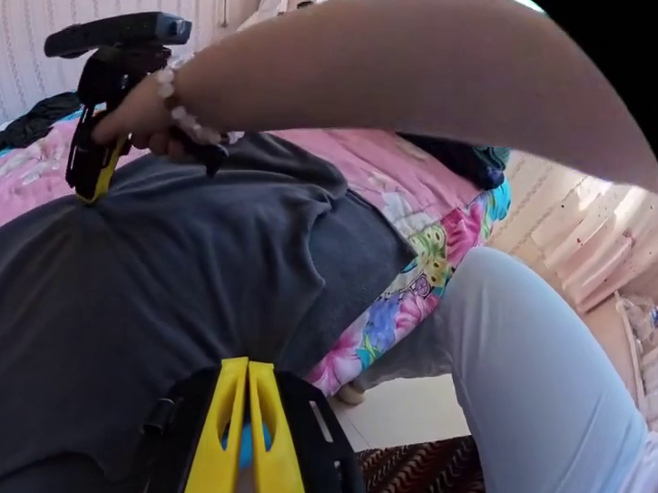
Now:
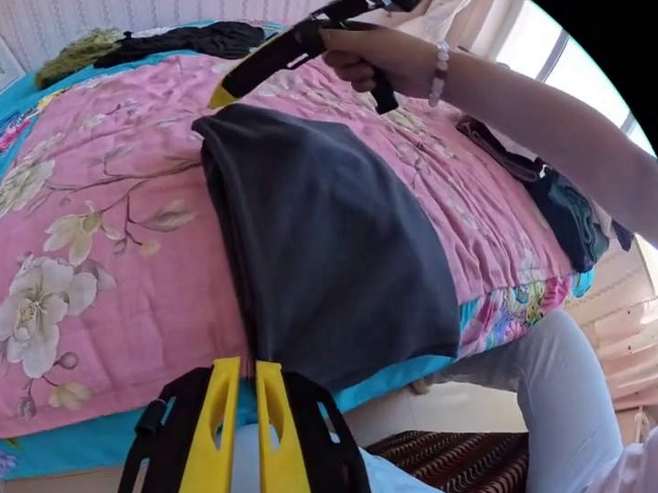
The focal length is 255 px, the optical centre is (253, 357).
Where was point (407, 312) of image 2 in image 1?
[105, 427]
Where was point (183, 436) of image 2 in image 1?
on the gripper
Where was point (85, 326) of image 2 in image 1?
out of view
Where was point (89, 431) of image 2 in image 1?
out of view
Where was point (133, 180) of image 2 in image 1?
out of view
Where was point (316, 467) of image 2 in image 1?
on the gripper
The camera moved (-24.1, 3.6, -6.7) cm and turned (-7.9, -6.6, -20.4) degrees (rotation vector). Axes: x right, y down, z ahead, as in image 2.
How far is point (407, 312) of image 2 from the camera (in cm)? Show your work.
Match in image 1: (105, 427)
Lens distortion: too large to triangulate
Depth ~ 22.8 cm
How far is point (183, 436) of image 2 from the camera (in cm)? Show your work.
Match in image 1: it moves with the camera, so can't triangulate
Depth ~ 8.0 cm
